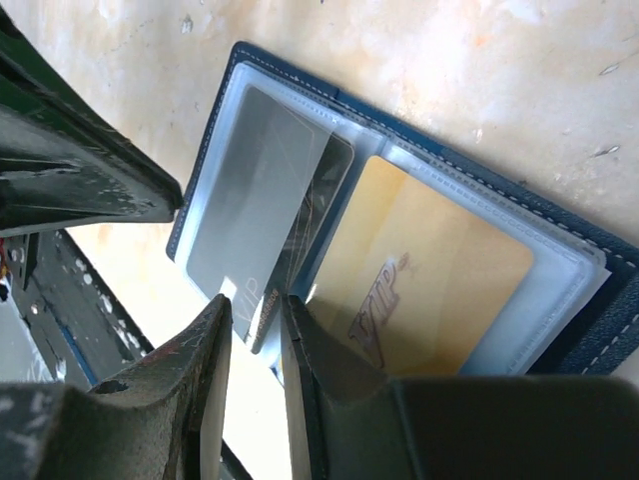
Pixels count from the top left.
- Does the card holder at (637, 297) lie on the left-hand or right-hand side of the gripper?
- right
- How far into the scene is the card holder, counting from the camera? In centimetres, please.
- 8.9 centimetres
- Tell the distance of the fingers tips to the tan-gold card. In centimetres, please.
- 5.8 centimetres
